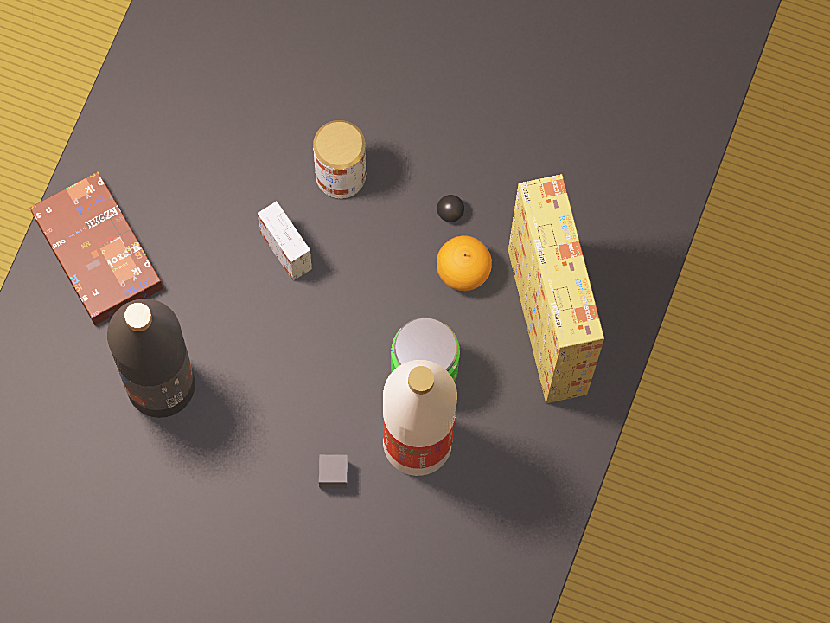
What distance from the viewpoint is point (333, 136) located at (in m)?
3.151

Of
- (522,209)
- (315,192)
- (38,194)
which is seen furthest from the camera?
(38,194)

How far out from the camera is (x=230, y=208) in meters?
3.251

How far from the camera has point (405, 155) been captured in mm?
3275

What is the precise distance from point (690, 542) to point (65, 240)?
1.289 metres

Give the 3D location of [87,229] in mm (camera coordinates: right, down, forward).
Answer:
(-422, -105, 3201)

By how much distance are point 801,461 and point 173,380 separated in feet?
4.518

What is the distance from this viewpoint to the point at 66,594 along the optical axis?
10.181 ft

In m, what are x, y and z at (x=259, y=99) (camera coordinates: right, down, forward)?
(-0.206, -0.281, 3.295)

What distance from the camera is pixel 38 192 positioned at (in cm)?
415.9

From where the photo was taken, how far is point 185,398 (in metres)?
3.144

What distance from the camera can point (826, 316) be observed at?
4.114 metres

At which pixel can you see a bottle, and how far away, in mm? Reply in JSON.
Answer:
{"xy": [151, 357], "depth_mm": 2934}

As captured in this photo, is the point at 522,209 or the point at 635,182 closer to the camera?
the point at 522,209

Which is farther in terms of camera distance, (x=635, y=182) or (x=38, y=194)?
(x=38, y=194)

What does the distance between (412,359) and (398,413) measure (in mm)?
179

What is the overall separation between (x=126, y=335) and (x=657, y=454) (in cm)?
136.2

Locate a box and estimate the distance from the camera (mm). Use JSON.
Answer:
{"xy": [96, 247], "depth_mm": 3194}

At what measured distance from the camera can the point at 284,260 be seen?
319.4cm
